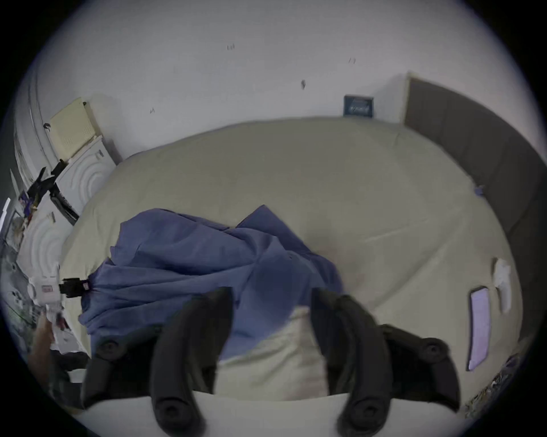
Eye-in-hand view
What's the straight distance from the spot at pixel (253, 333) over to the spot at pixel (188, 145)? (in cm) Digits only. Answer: 84.5
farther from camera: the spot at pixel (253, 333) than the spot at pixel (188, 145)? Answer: nope
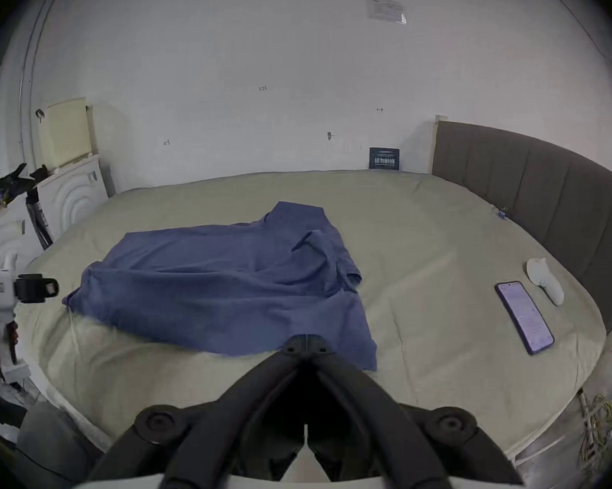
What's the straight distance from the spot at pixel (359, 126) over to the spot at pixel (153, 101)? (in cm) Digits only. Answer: 124.1
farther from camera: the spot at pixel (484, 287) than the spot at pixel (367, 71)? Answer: nope
